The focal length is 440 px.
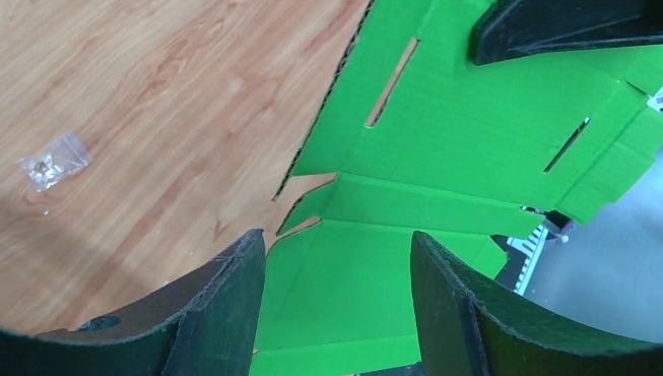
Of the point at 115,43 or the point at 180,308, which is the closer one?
the point at 180,308

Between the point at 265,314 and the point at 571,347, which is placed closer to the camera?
the point at 571,347

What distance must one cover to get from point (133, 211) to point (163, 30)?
22.6cm

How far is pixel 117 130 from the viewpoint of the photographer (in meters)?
0.479

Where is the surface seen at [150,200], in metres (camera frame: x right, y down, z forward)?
(-0.189, 0.013, 0.464)

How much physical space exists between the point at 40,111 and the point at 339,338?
0.424 m

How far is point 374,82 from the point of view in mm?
144

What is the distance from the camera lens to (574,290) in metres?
0.538

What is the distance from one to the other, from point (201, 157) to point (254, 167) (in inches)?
2.31

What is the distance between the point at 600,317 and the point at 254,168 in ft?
1.511

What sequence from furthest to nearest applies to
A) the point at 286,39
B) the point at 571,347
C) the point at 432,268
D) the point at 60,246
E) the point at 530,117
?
the point at 286,39, the point at 60,246, the point at 530,117, the point at 432,268, the point at 571,347

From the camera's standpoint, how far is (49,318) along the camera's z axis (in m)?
0.410

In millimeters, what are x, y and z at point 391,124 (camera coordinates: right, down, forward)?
(22, -23, 161)

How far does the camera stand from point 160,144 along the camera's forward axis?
0.485 metres

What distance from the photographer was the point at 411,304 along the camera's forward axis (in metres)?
0.246

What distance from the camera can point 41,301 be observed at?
0.413 m

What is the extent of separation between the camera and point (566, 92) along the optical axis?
0.193 m

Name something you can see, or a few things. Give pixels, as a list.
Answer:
- small clear bag (54, 162)
